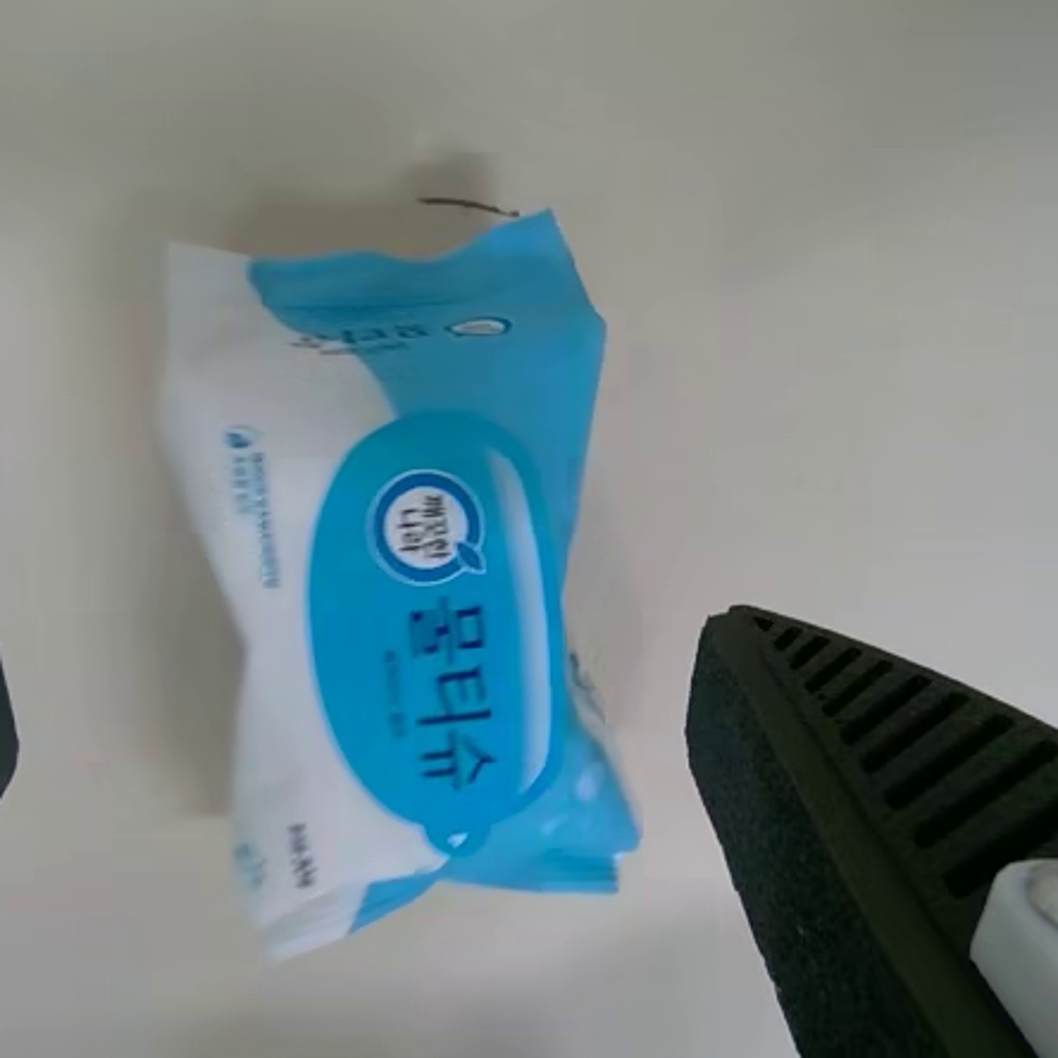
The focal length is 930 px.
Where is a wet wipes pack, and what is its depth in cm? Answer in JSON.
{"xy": [375, 415], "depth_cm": 16.1}
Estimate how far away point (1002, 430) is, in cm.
24.8
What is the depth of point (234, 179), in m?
0.191
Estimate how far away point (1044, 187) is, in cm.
23.5
